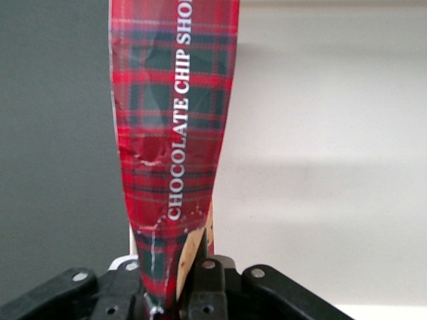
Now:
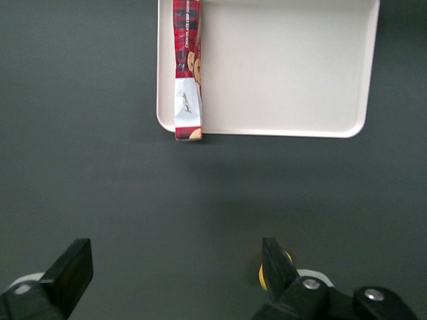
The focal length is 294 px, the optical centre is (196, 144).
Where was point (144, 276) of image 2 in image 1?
out of view
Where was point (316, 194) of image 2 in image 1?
out of view
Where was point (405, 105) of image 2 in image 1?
out of view
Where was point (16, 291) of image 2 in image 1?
on the gripper
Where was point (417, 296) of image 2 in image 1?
out of view
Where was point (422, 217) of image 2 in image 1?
out of view
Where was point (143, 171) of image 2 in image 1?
out of view
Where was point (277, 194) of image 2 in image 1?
out of view
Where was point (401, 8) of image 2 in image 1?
out of view
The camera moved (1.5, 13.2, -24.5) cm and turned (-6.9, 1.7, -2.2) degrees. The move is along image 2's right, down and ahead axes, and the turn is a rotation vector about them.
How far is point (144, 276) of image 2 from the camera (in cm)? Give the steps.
Match in image 1: out of view, so can't triangulate
Estimated depth: about 55.1 cm
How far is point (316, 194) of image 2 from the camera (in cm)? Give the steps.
Match in image 1: out of view, so can't triangulate
Estimated depth: about 52.5 cm
